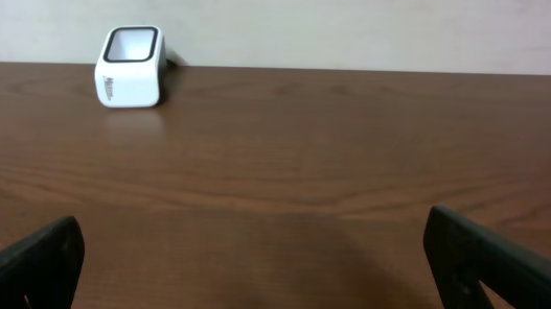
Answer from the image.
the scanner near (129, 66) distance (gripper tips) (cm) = 41.2
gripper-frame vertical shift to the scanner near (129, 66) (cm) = 5.4 down
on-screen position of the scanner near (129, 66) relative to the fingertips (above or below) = above
